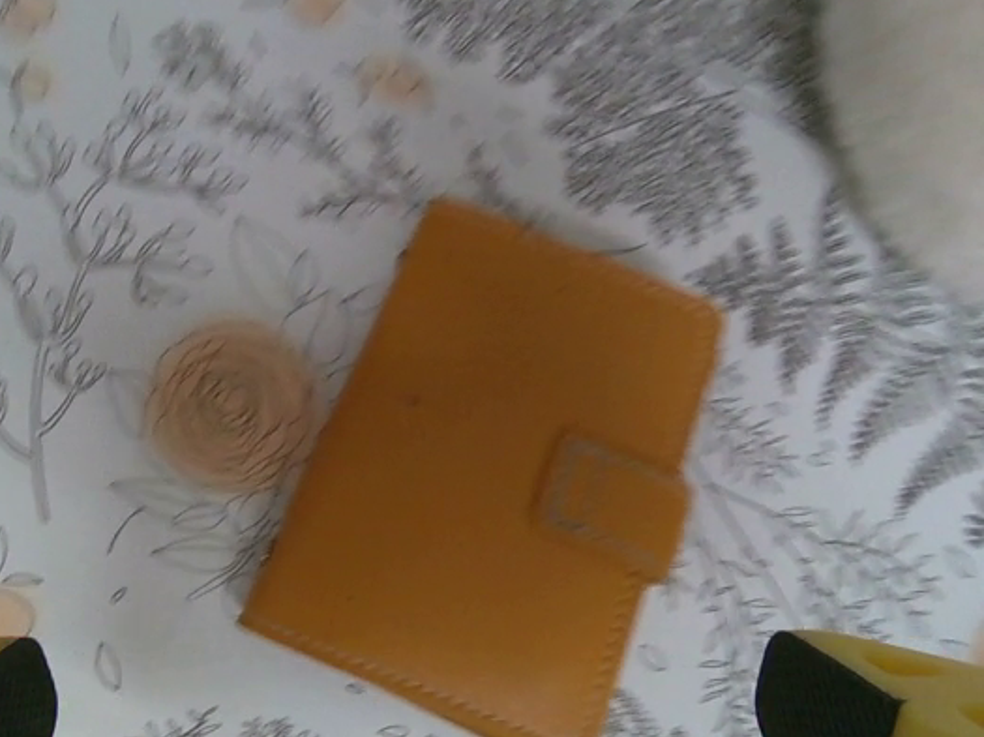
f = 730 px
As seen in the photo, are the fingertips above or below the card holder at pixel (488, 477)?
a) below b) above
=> a
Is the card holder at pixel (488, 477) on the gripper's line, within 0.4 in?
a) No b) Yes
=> a
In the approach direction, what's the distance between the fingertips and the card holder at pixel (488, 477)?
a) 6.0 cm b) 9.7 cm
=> a
